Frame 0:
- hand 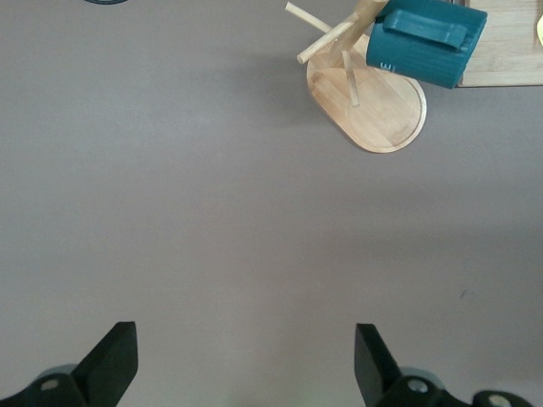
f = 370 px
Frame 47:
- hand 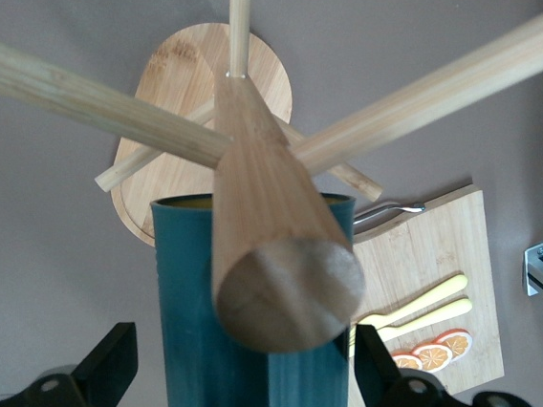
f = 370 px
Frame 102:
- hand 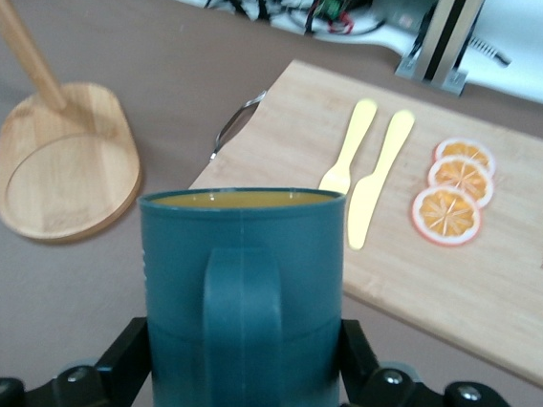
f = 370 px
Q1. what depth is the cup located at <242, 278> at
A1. ~3.8 inches

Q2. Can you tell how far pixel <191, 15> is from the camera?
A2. ~21.5 inches

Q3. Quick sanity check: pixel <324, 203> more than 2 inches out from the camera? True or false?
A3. True

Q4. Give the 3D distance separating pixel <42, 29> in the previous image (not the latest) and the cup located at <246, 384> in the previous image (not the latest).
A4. ~12.1 inches

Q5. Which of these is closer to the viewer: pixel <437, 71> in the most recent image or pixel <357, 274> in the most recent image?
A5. Pixel <357, 274> in the most recent image

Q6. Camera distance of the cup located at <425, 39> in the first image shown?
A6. ~14.0 inches

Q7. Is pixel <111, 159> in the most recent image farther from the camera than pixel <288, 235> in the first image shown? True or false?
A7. False

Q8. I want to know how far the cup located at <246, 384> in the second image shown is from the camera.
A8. ~4.0 inches

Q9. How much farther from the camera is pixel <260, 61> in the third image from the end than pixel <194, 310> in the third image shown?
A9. 19.6 inches

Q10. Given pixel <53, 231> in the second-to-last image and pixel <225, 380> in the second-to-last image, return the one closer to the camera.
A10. Pixel <225, 380> in the second-to-last image

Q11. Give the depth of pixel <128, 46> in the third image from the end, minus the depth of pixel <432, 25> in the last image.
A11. 8.4 inches

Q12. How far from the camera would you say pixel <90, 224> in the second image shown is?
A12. ~14.0 inches

